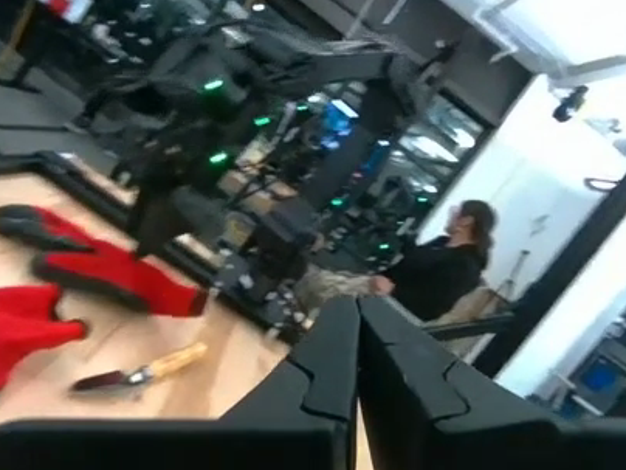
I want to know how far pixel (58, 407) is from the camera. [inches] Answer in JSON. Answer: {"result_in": 14.1}
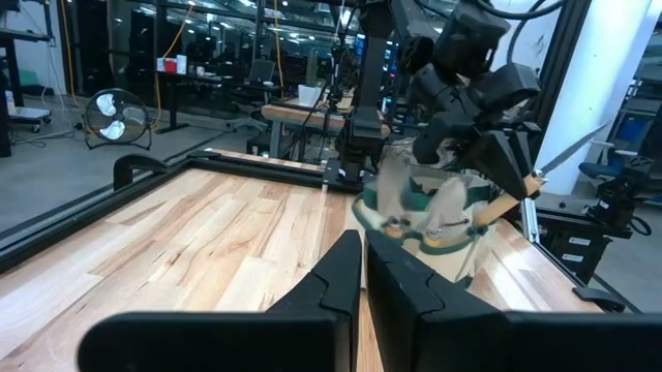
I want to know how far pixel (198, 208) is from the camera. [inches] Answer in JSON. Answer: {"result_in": 24.0}
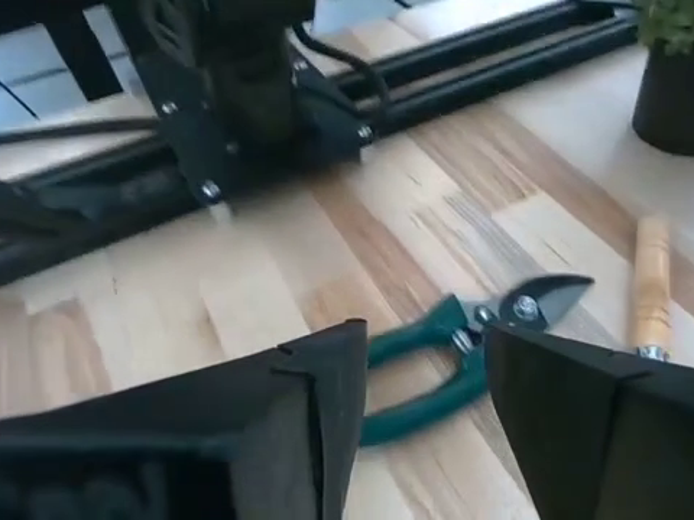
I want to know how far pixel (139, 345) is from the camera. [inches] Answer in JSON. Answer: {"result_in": 10.0}
